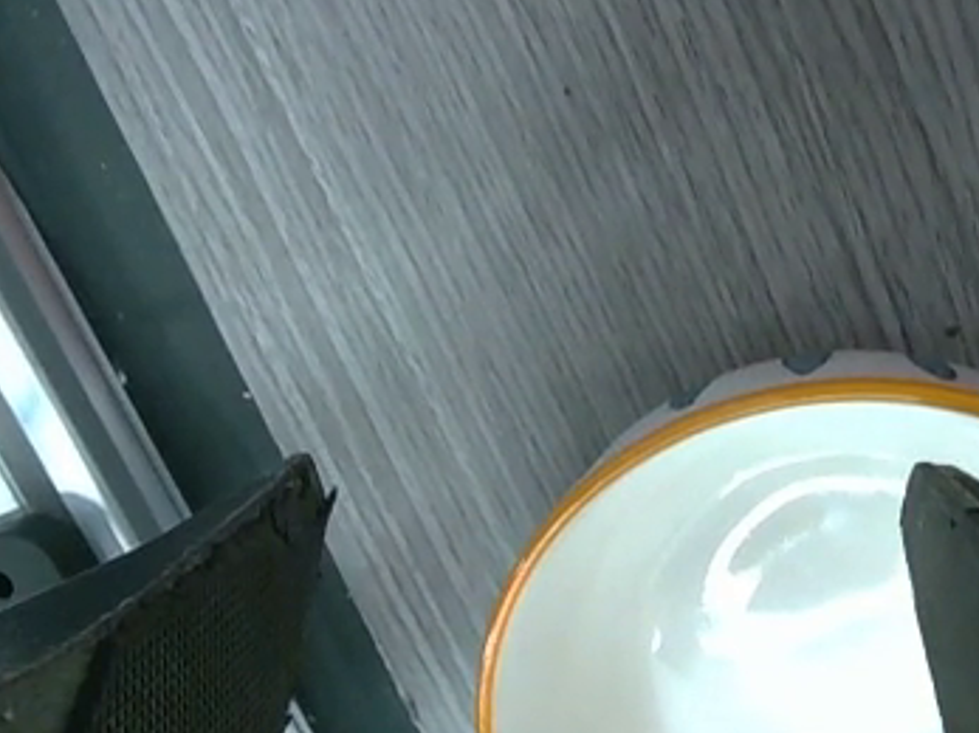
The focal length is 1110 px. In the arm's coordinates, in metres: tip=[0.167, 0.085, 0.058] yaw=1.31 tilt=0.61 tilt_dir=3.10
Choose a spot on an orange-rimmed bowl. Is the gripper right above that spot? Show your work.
Orange-rimmed bowl: pixel (842, 700)
Where the gripper would land: (633, 442)
Error right in the image ≈ 0.035 m
Error up in the image ≈ -0.060 m
Image right, in the arm's axes = (cos(yaw), sin(yaw)) = (cos(1.31), sin(1.31)) = (0.258, 0.966)
Image up, in the arm's axes = (-sin(yaw), cos(yaw)) = (-0.966, 0.258)
Move = error right · image right + error up · image up = 0.035 · (0.258, 0.966) + (-0.060) · (-0.966, 0.258) = (0.067, 0.018) m
Target = tip + move = (0.167, 0.085) + (0.067, 0.018) = (0.234, 0.103) m
Length of the move = √(0.067² + 0.018²) = 0.069 m
Lined up (within 0.02 m)? 0.069 ≥ 0.02, so no
